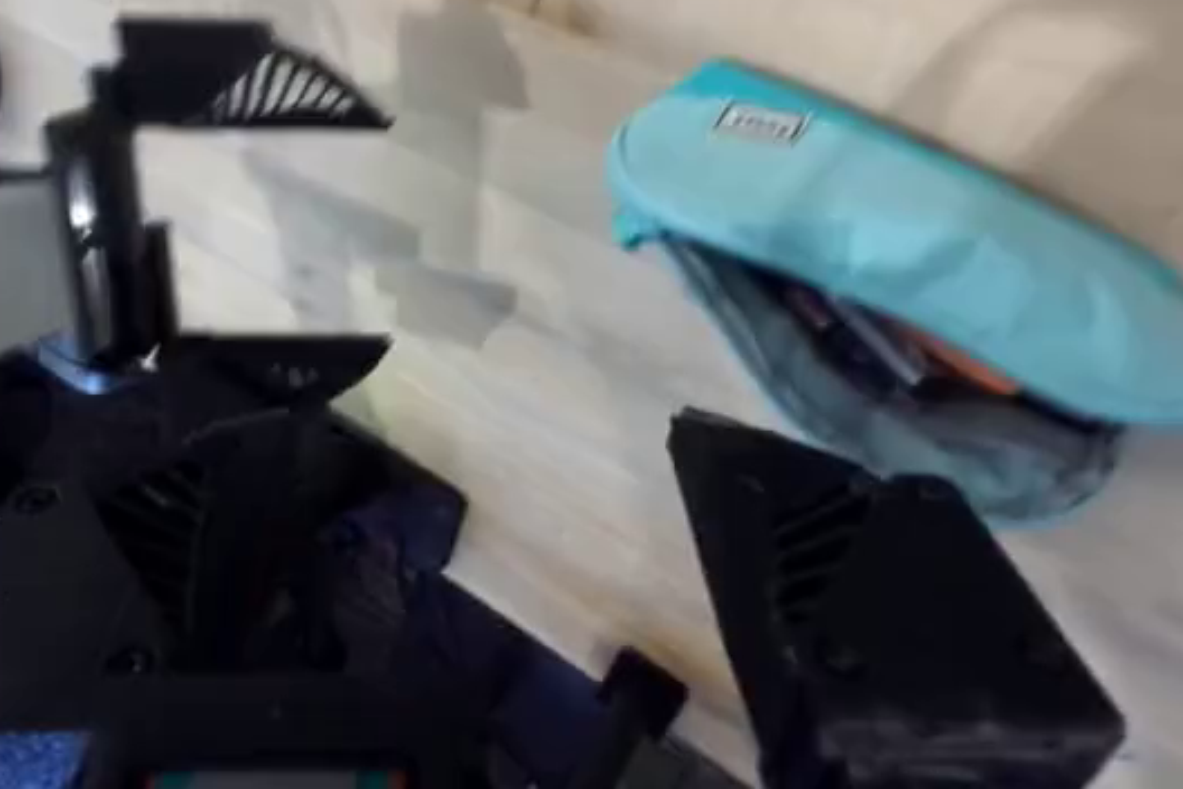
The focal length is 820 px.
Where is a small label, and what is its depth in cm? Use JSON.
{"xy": [760, 124], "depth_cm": 33.2}
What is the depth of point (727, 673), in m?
0.477
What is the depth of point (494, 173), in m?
0.454
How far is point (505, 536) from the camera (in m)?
0.532
